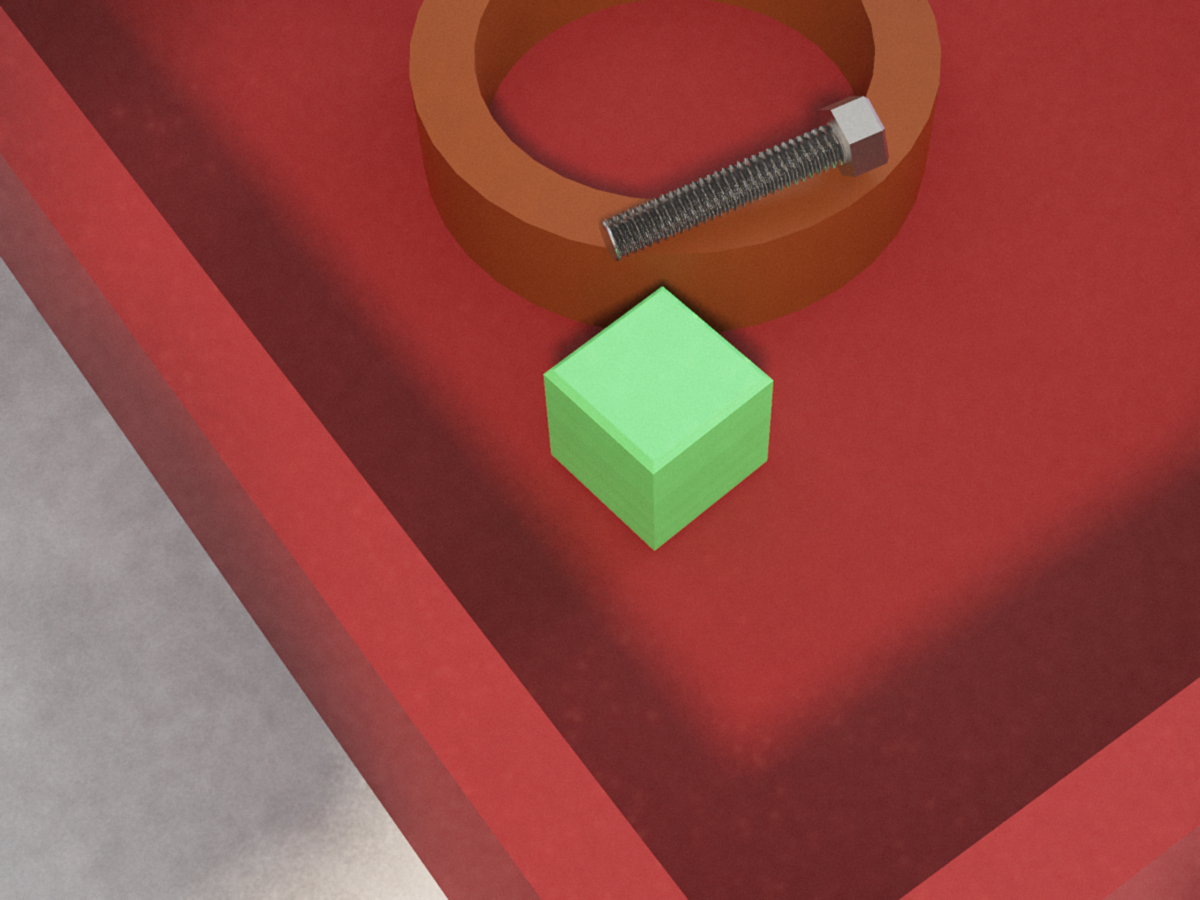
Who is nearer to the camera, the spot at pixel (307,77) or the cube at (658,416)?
The cube at (658,416)

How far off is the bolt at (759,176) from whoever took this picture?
About 0.335 m

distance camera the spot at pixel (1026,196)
About 0.374 m

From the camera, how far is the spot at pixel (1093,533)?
About 0.332 m

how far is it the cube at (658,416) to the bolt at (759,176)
About 0.050 m

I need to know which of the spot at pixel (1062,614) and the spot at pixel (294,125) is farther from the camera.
The spot at pixel (294,125)

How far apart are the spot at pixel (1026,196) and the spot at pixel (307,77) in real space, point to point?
About 0.147 m

